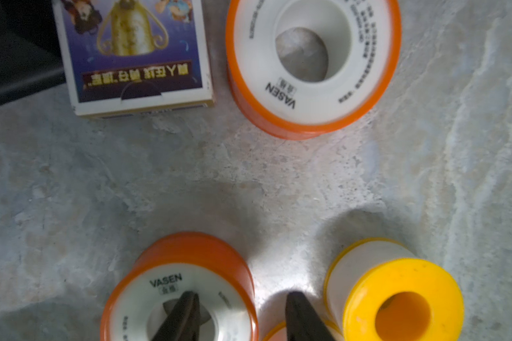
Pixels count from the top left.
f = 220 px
<question>To extend this photo's scene beyond the orange spool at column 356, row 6, continuing away from the gripper, should I add canvas on the left or right edge?</question>
<answer>right</answer>
<question>If air were blown at the orange spool from the photo's middle outward, which way would the orange spool be pushed, right or left?</question>
<answer>right</answer>
<question>Is a rightward sweep from the image centre the one that risks meeting the storage box at column 130, row 22?</question>
<answer>no</answer>
